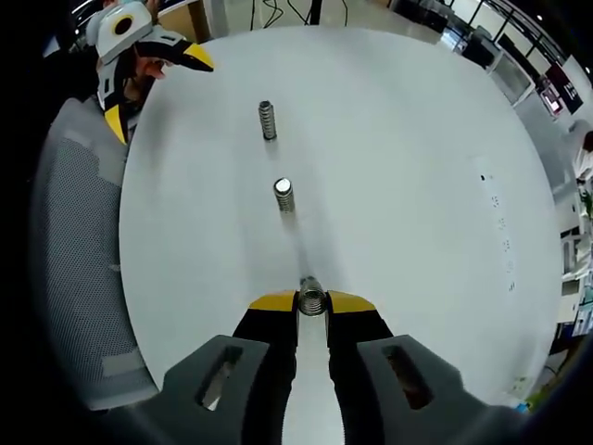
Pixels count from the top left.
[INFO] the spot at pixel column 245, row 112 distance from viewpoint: 24.1 cm.
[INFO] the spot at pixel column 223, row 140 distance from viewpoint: 22.6 cm.
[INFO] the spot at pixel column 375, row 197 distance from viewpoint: 21.1 cm.
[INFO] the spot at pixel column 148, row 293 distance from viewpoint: 16.2 cm.
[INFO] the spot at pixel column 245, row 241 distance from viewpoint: 18.9 cm.
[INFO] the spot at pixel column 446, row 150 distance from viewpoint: 24.6 cm.
